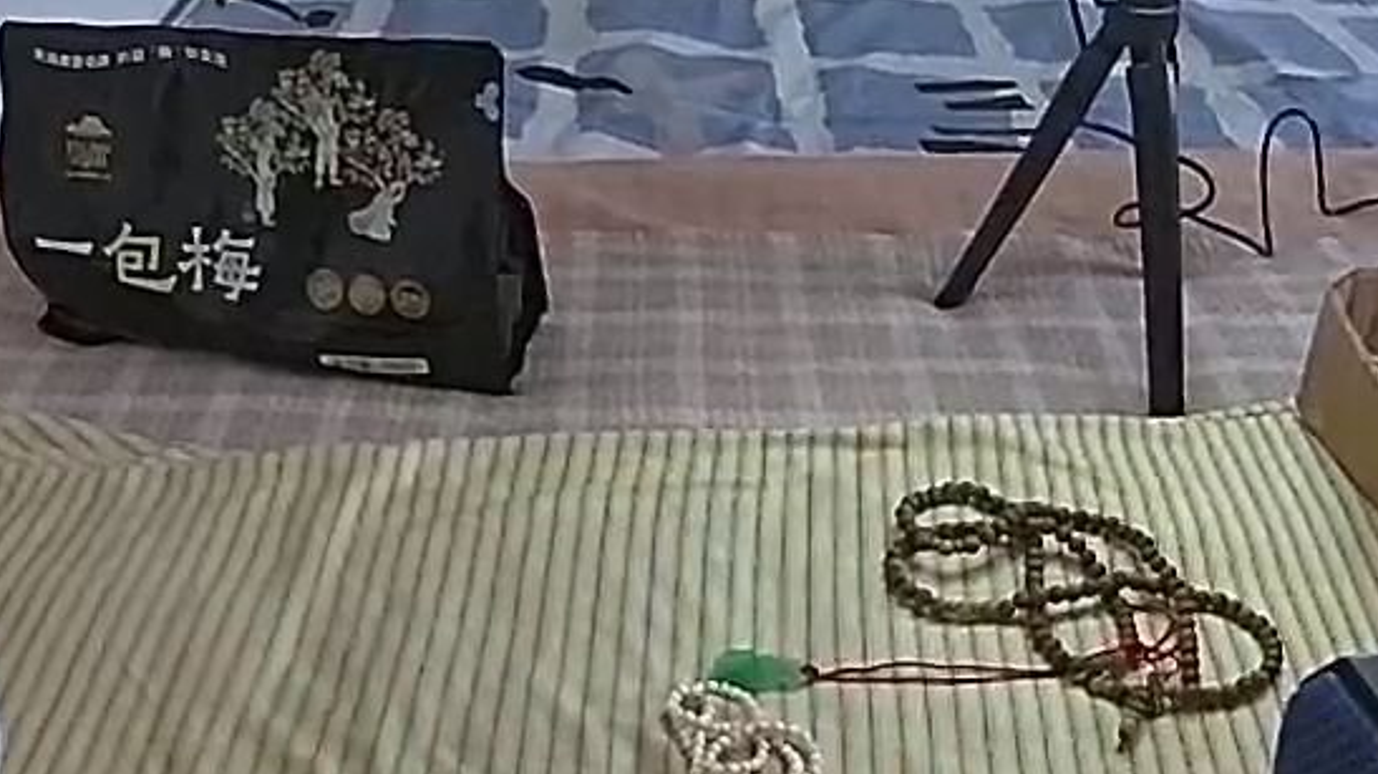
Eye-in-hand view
Edge to edge, the black bag at (268, 197) spans 13.9 cm.
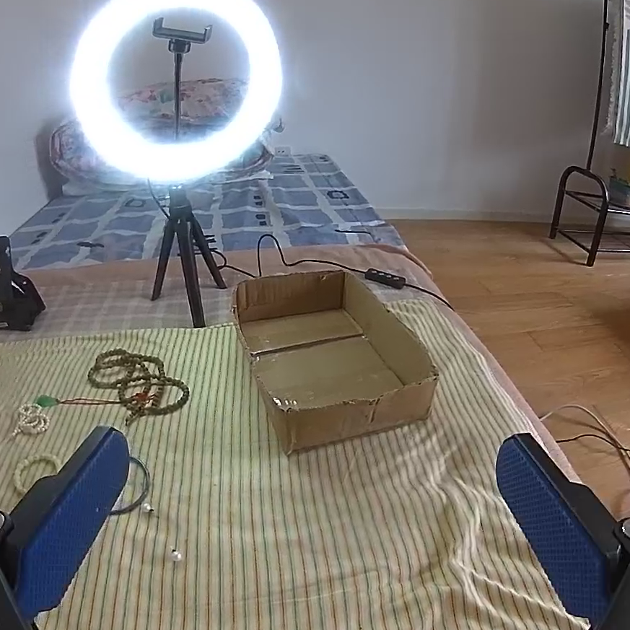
Edge to edge, the shallow cardboard box at (339, 370) spans 18.9 cm.
